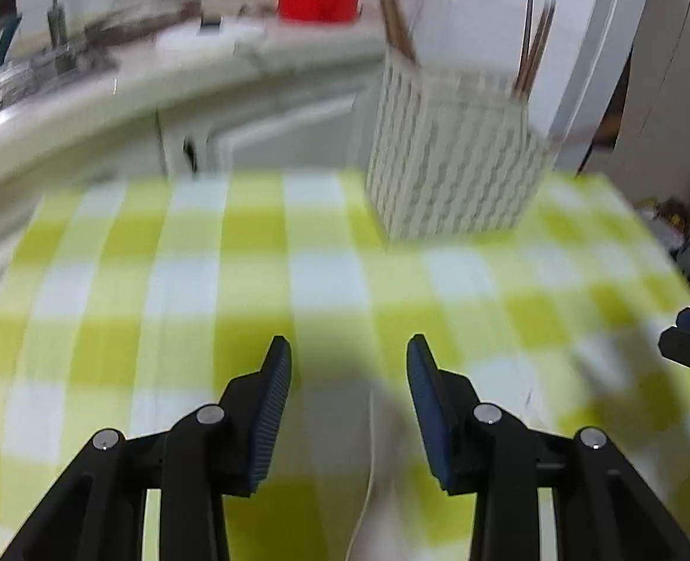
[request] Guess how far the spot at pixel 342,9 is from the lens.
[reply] 47.0 cm
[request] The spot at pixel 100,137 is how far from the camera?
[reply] 32.0 cm
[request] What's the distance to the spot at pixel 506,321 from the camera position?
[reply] 27.4 cm
